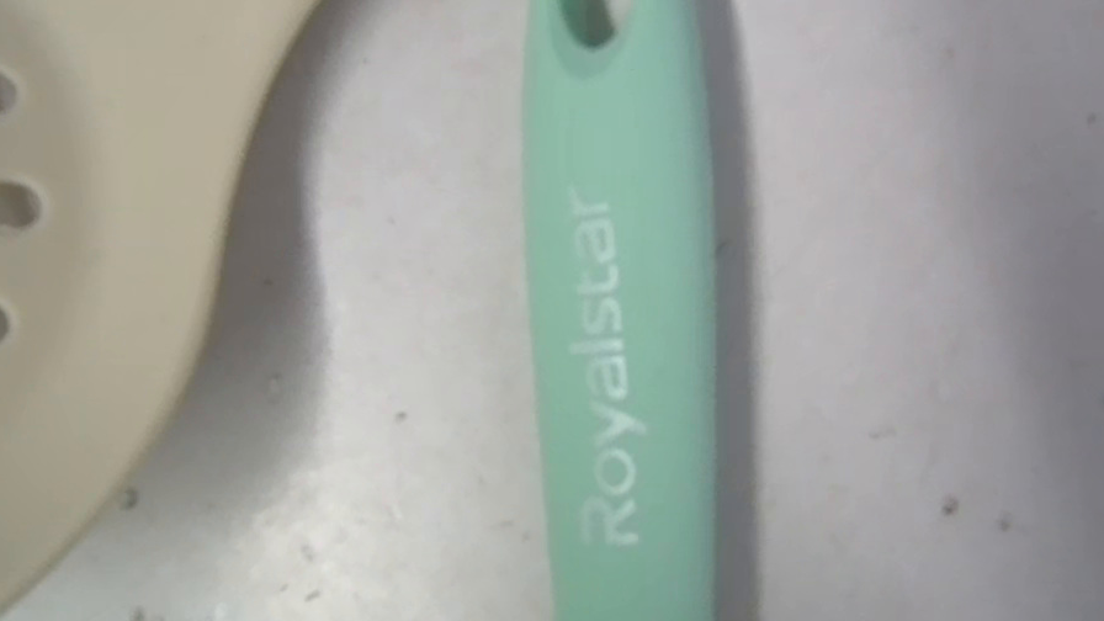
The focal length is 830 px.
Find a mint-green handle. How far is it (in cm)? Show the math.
Position in the image: (617, 142)
Opposite edges: (542, 449), (714, 442)
Size in the image = sqrt((714 - 542)^2 + (449 - 442)^2) = 172 px
Physical size ≈ 1.8 cm
Distance = focal length * physical size / size in the image = 830 * 1.8 / 172 = 8.7 cm
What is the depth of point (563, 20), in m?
0.09
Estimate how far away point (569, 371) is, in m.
0.09
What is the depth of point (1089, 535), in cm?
9.6
